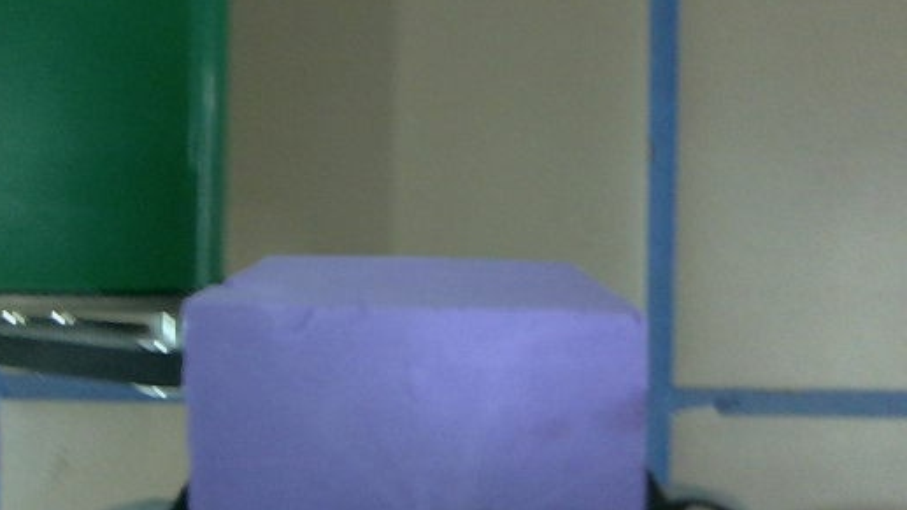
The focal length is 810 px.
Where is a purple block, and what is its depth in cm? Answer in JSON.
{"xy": [416, 402], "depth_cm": 10.7}
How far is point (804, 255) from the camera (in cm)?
28.2
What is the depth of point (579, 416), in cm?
10.7
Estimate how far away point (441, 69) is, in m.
0.28
